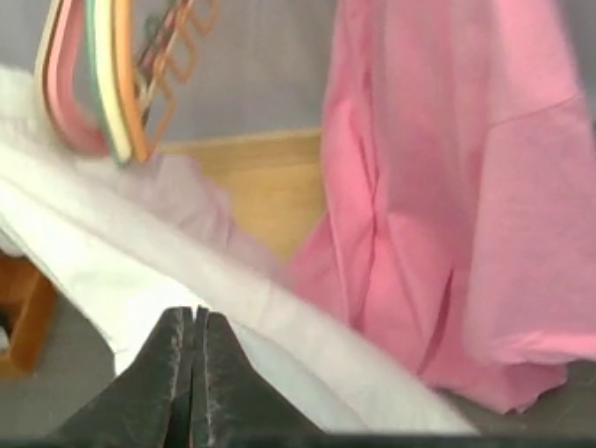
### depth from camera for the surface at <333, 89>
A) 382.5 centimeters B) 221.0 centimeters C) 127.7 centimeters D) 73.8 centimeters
D)

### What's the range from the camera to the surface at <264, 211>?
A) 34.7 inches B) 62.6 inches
A)

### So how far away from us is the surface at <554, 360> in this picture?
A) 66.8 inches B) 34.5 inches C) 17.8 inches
C)

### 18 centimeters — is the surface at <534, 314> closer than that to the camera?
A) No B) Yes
A)

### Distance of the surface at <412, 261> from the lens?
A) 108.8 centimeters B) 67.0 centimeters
B)

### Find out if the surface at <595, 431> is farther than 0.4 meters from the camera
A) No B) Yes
B)

